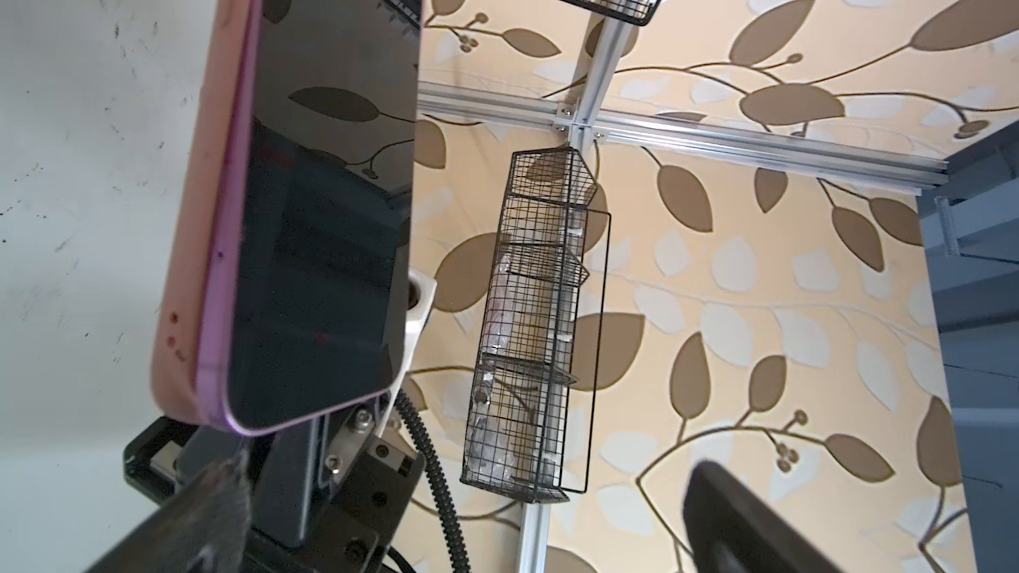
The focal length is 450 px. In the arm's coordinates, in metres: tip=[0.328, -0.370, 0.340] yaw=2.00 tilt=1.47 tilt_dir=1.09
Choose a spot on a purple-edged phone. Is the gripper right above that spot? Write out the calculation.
Purple-edged phone: pixel (326, 177)
Going straight down, the gripper lands at: (250, 446)
Gap right in the image ≈ 0.060 m
Gap up in the image ≈ -0.011 m (measured parallel to the ground, though from here the point appears above the landing spot)
Image right, in the arm's axes = (cos(yaw), sin(yaw)) = (cos(2.00), sin(2.00)) = (-0.416, 0.909)
Image up, in the arm's axes = (-sin(yaw), cos(yaw)) = (-0.909, -0.416)
Move = gap right · image right + gap up · image up = 0.060 · (-0.416, 0.909) + (-0.011) · (-0.909, -0.416) = (-0.015, 0.059) m
Target = tip + move = (0.328, -0.370) + (-0.015, 0.059) = (0.313, -0.311) m
Distance to move = √((-0.015)² + 0.059²) = 0.061 m
Lined up (within 0.02 m)? 0.061 ≥ 0.02, so no
